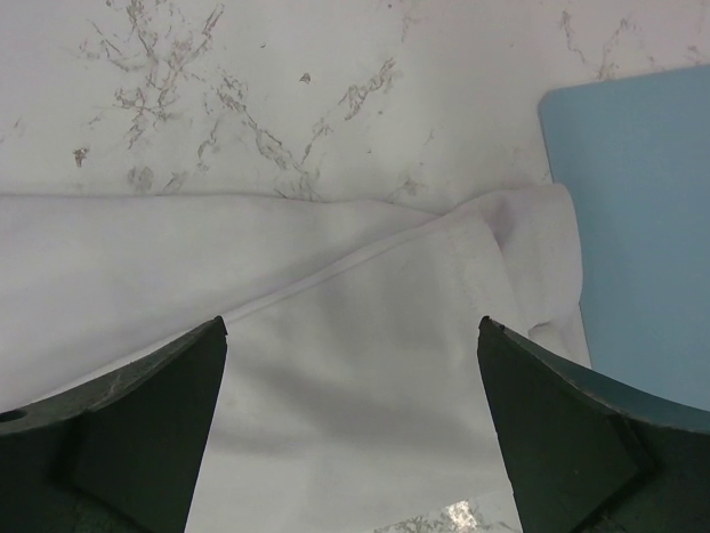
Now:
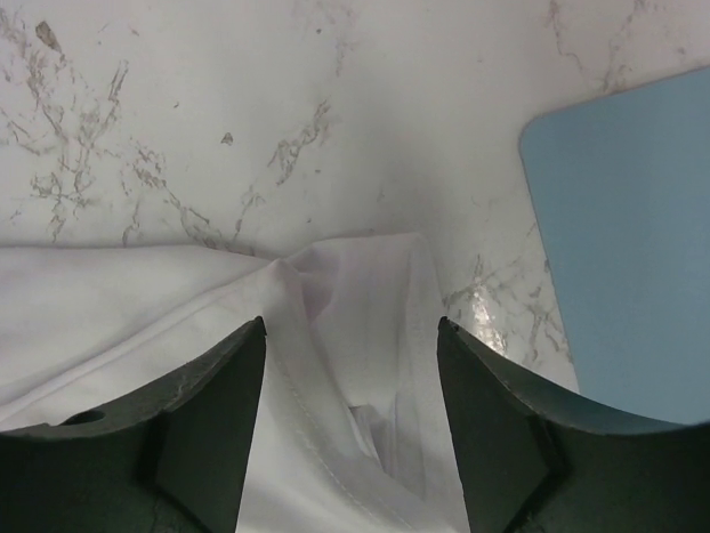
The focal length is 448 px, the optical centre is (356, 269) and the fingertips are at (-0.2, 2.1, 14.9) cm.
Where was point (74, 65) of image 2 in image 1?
[174, 1]
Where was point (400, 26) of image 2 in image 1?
[453, 12]
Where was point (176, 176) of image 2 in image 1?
[255, 103]
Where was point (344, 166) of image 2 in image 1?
[402, 111]
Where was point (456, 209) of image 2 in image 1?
[488, 153]
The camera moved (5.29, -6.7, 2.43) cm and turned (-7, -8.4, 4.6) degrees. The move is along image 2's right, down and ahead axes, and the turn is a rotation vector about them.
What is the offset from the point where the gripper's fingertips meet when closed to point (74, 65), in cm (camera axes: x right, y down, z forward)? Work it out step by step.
Same point in image 1: (174, 1)
Lens distortion: small
With the camera's turn undone = (174, 1) rotated by (7, 8.4, -4.6) degrees = (212, -49)
Parallax in x = 212 − 74 = 138 px
Pixels from centre = 212 − 356 = -144 px
Depth = (focal length × move right − pixels from centre × move ahead) / parallax = (448 × 5.29 − (-144) × 2.43) / 138 = (2369.92 − (-349.92)) / 138 = 2719.84 / 138 = 19.7 cm
Right of the camera ≈ -12.6 cm
Down from the camera ≈ -9.1 cm
Offset = (right, down, depth) − fingertips = (-12.6, -9.1, 19.7) − (-0.2, 2.1, 14.9) = (-12.4, -11.2, 4.8) cm
Would the fingertips close on that exact spot? no
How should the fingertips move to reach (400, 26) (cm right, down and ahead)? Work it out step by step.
Same point in image 1: (453, 12)
Lens distortion: small
With the camera's turn undone = (453, 12) rotated by (7, 8.4, -4.6) degrees = (510, -91)
Parallax in y = -91 − 26 = -117 px
Pixels from centre = -91 − 269 = -360 px
Depth = (focal length × move down − pixels from centre × move ahead) / parallax = (448 × (-6.7) − (-360) × 2.43) / (-117) = (-3001.6 − (-874.8)) / (-117) = -2126.8 / (-117) = 18.2 cm
Right of the camera = (x − centre x) × depth / focal length = (400 − 356) × 18.2 / 448 = 1.8 cm
Down from the camera = (y − centre y) × depth / focal length = (26 − 269) × 18.2 / 448 = -9.9 cm
Offset = (right, down, depth) − fingertips = (1.8, -9.9, 18.2) − (-0.2, 2.1, 14.9) = (2.0, -12.0, 3.3) cm
Would the fingertips close on that exact spot? no
